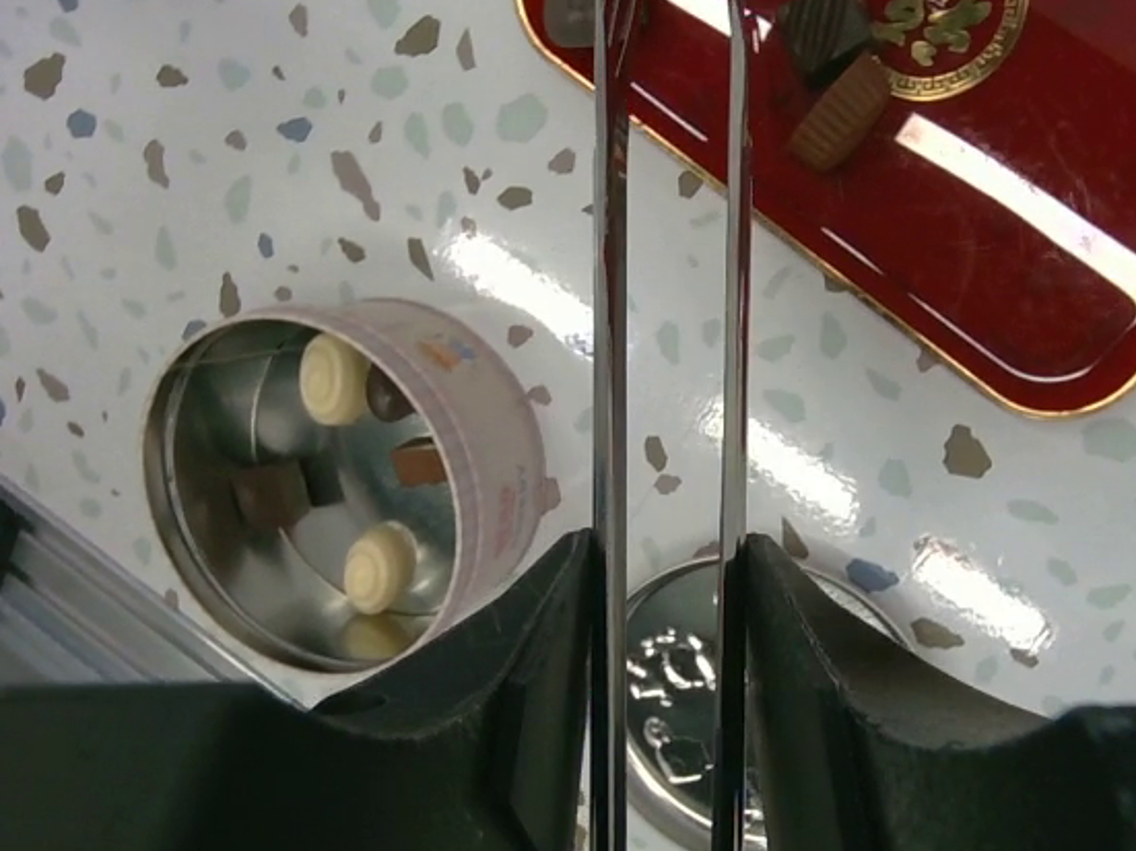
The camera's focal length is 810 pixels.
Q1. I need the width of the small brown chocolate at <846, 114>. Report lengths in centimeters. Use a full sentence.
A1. The width of the small brown chocolate at <846, 114> is 1.8 centimeters.

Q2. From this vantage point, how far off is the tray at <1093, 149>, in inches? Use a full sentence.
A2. Along the camera's viewing axis, the tray at <1093, 149> is 9.7 inches out.

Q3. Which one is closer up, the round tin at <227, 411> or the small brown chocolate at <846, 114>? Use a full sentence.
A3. For the round tin at <227, 411> versus the small brown chocolate at <846, 114>, closer to the camera is the small brown chocolate.

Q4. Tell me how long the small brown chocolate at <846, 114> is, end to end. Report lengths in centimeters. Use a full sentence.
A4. The estimate for the length of the small brown chocolate at <846, 114> is 3.5 centimeters.

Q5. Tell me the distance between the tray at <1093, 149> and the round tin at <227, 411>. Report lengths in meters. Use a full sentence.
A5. The segment joining the tray at <1093, 149> and the round tin at <227, 411> has a length of 0.336 meters.

